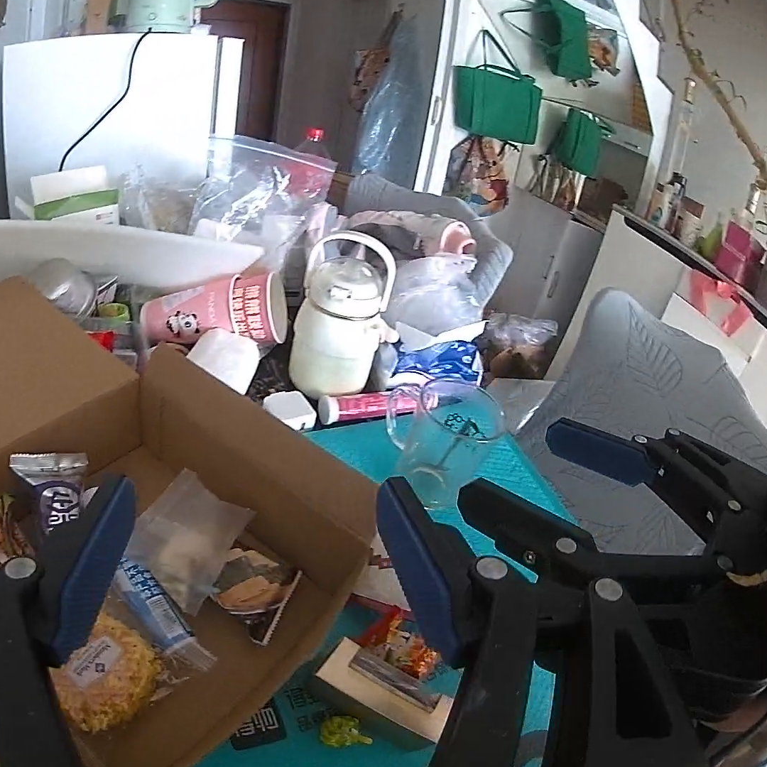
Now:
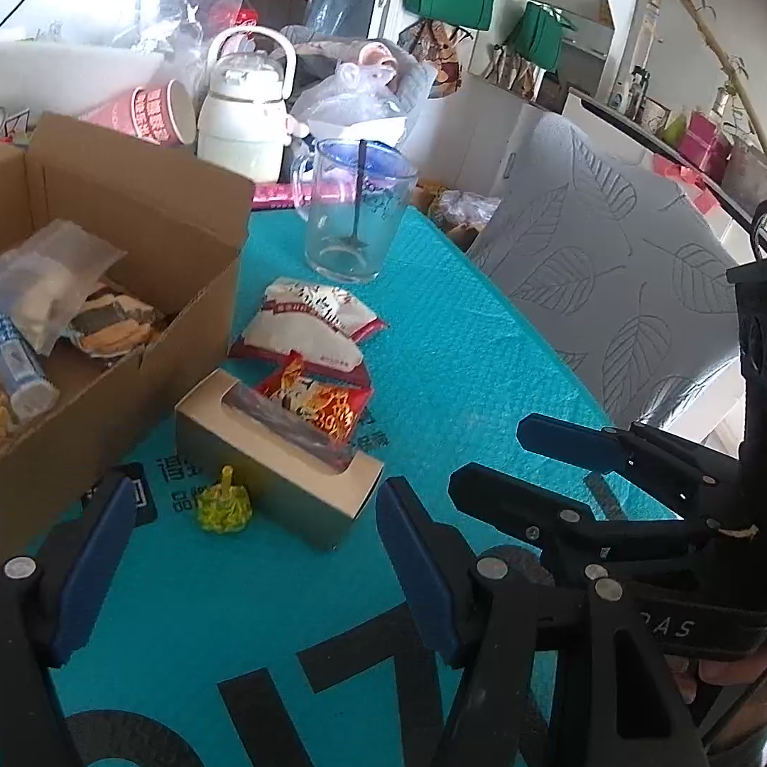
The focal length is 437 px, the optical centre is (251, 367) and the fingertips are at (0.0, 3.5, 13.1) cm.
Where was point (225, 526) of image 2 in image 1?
[341, 744]
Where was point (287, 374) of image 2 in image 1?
[391, 629]
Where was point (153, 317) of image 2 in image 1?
[280, 574]
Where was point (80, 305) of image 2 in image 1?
[219, 570]
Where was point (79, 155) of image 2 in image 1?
[200, 404]
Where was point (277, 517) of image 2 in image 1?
[376, 732]
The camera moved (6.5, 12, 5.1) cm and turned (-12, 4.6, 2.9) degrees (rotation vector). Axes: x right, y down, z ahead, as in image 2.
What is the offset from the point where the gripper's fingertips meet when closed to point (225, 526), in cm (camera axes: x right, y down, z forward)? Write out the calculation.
In image 1: (341, 744)
Lens distortion: too large to triangulate
Depth by eye ≈ 19.8 cm
Right of the camera ≈ -1.2 cm
Down from the camera ≈ 7.6 cm
Offset = (right, down, depth) − fingertips = (-1.2, 7.6, 19.8) − (0.0, 3.5, 13.1) = (-1.2, 4.1, 6.7) cm
Would closing now pinch that exact spot? no
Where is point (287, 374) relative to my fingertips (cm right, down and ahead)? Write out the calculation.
In image 1: (391, 629)
Lens distortion: too large to triangulate
Depth by eye ≈ 24.7 cm
Right of the camera = (x − centre x) × depth / focal length = (287 − 251) × 24.7 / 437 = 2.0 cm
Down from the camera = (y − centre y) × depth / focal length = (374 − 367) × 24.7 / 437 = 0.4 cm
Offset = (right, down, depth) − fingertips = (2.0, 0.4, 24.7) − (0.0, 3.5, 13.1) = (2.0, -3.1, 11.6) cm
Would closing now pinch that exact spot? no
